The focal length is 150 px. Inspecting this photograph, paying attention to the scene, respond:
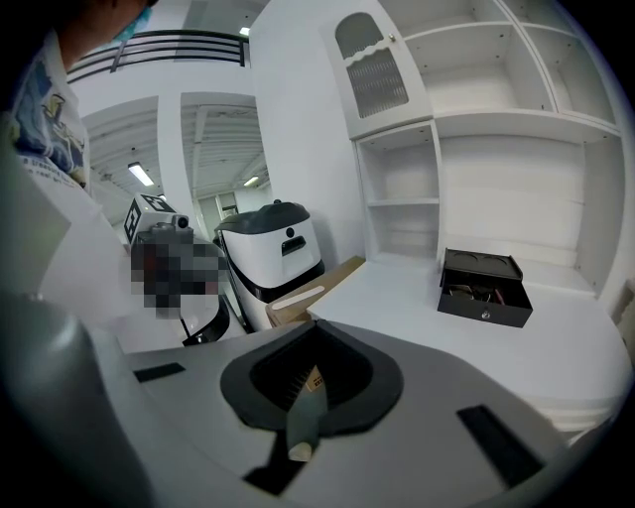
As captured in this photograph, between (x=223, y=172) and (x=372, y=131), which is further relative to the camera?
(x=223, y=172)

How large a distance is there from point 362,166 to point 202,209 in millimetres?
6354

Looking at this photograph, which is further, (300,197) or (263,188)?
(263,188)

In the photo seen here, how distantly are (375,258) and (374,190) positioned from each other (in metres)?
0.297

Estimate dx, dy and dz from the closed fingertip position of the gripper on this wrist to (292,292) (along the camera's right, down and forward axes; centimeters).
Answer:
(-11.0, 13.9, 55.8)

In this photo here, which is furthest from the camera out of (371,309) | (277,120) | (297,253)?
(277,120)

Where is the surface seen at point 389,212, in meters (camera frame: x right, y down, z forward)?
(0.365, -0.190, 0.715)

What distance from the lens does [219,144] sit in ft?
6.941

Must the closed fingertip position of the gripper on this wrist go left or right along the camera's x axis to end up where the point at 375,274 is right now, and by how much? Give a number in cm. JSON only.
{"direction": "right", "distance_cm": 22.4}

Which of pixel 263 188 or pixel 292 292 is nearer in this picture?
pixel 292 292

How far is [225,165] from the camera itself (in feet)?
10.645

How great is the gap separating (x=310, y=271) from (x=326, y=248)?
313 mm

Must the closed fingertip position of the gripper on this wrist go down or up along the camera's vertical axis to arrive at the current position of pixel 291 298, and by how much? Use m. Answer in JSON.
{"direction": "down", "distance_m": 0.154}

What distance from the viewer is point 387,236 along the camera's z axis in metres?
0.725

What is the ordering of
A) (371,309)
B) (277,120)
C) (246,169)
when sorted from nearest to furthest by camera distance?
(371,309)
(277,120)
(246,169)

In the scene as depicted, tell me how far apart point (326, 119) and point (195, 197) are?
594.2cm

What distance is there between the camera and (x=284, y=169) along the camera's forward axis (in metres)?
1.213

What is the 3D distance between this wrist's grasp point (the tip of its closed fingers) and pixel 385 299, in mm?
369

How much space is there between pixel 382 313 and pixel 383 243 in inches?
16.63

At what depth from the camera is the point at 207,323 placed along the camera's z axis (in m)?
0.542

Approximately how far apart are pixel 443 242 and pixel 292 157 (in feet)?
3.821

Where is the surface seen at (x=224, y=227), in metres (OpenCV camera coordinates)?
(-0.514, -0.123, 0.748)

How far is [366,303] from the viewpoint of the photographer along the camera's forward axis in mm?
406

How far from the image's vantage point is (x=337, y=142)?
0.772m

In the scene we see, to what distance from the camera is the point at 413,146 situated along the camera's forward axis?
0.514 meters

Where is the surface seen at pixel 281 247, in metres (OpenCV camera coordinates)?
(-0.188, -0.013, 0.758)

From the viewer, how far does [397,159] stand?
58.8cm
